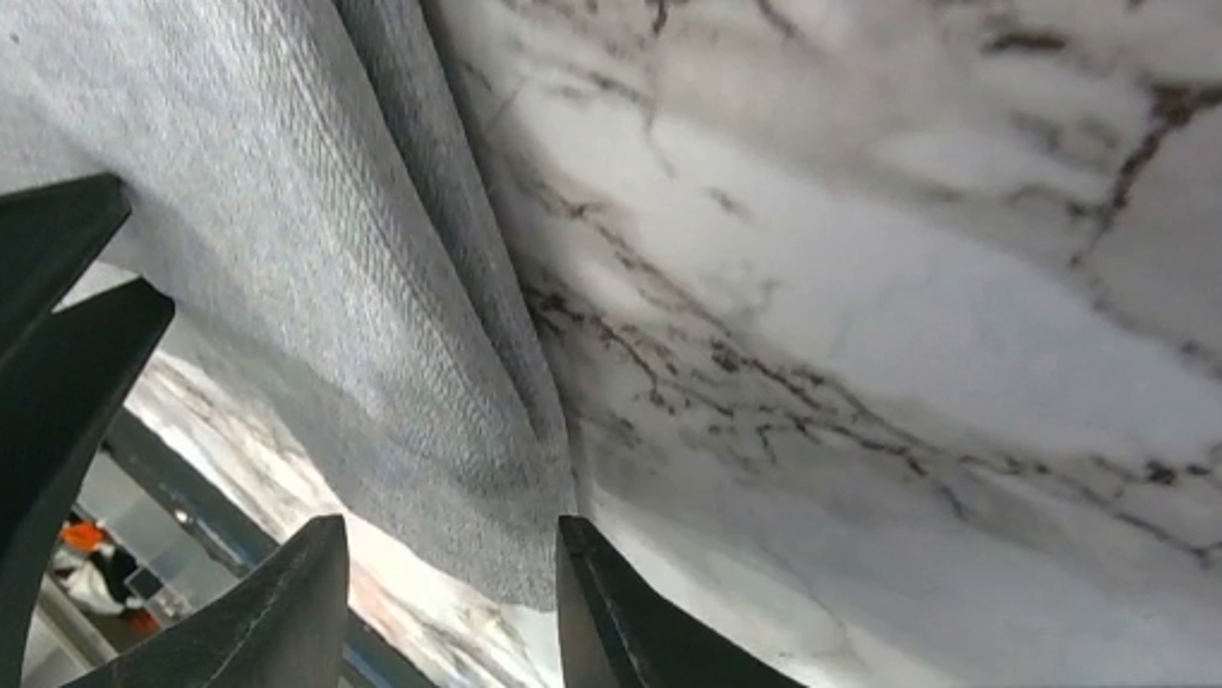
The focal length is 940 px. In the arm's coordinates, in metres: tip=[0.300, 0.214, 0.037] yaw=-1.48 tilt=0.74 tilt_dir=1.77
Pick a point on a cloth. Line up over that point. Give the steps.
Cloth: pixel (80, 1)
Where the gripper would land: (490, 497)
Error right in the picture ~ -0.096 m
Error up in the picture ~ 0.047 m
Picture right, in the arm's axes = (cos(yaw), sin(yaw)) = (cos(-1.48), sin(-1.48)) = (0.091, -0.996)
Picture up, in the arm's axes = (-sin(yaw), cos(yaw)) = (0.996, 0.091)
Move = error right * picture right + error up * picture up = -0.096 * (0.091, -0.996) + 0.047 * (0.996, 0.091) = (0.038, 0.100) m
Goal = tip + move = (0.300, 0.214) + (0.038, 0.100) = (0.338, 0.314) m
Distance to move = sqrt(0.038**2 + 0.100**2) = 0.107 m
Lined up to begin with (within 0.02 m)? 0.107 >= 0.02, so no
